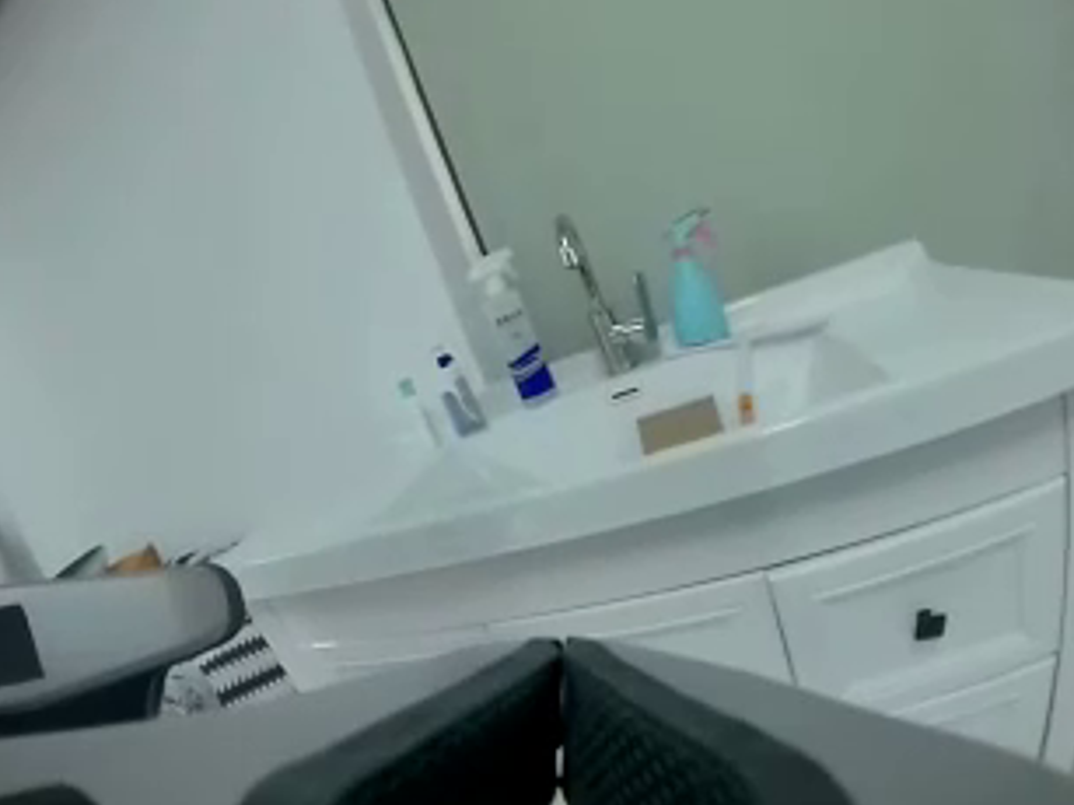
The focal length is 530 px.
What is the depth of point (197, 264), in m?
1.07
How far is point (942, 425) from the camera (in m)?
0.35
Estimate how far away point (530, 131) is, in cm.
102.8
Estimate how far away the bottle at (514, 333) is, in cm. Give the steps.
Actual size ≈ 24.8 cm
Endpoints: (488, 253), (536, 399)
Apparent size = √((536 - 488)² + (399 - 253)²) = 154 px
Depth = focal length × actual size / apparent size = 530 × 24.8 / 154 = 85.4 cm
